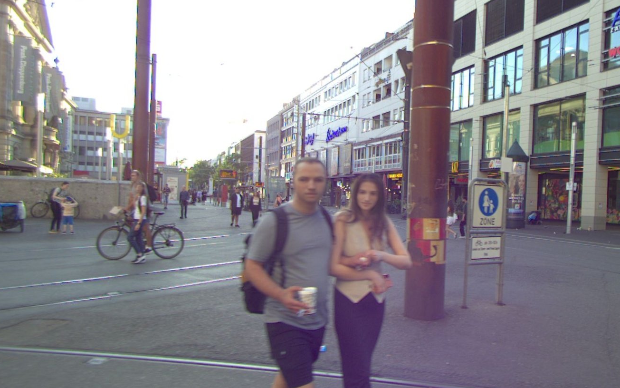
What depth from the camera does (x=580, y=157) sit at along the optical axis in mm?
27072

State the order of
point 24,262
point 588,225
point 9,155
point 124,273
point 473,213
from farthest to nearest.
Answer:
point 9,155 → point 588,225 → point 24,262 → point 124,273 → point 473,213

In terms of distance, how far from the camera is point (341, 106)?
2624 inches

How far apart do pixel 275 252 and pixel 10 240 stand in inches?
465

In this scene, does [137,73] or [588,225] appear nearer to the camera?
[137,73]

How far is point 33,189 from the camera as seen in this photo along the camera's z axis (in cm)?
2117

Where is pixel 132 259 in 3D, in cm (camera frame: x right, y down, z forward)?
(-353, 127, 978)

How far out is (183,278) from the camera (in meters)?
8.24

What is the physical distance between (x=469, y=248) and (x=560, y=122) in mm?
79710

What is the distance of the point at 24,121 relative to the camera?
52.6 metres

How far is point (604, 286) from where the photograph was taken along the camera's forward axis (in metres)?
7.91

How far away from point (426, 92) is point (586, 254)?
1082 cm

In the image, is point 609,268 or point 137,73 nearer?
point 609,268

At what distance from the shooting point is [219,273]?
850 centimetres

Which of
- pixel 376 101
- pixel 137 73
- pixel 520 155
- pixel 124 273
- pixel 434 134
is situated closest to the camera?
pixel 434 134

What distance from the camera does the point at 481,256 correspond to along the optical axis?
6248 mm

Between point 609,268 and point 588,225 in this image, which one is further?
point 588,225

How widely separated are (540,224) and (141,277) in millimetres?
25452

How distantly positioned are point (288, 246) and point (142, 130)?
15.5m

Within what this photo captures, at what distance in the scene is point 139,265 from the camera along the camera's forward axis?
924cm

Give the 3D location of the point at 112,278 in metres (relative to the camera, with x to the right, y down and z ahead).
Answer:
(-3.19, 1.32, 7.96)

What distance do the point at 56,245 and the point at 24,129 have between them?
47819 millimetres

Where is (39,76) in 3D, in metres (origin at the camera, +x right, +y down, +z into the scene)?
(-33.43, -13.99, 62.23)
